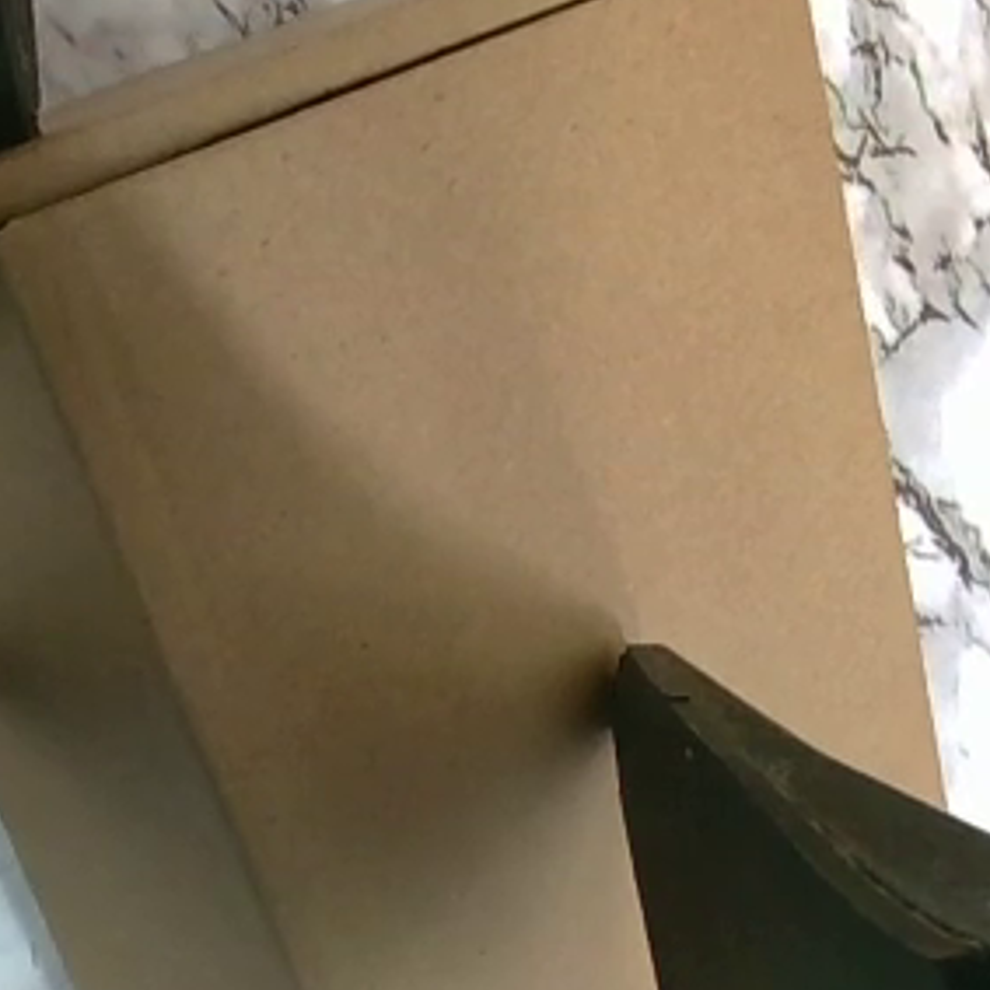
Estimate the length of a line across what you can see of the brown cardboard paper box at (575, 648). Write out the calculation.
Physical size ~ 11.4 cm
Edges: (22, 849), (897, 532)
Size in the image = sqrt((897 - 22)**2 + (849 - 532)**2) = 931 px
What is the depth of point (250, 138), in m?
0.116
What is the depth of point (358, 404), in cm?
12.5
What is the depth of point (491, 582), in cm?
13.6
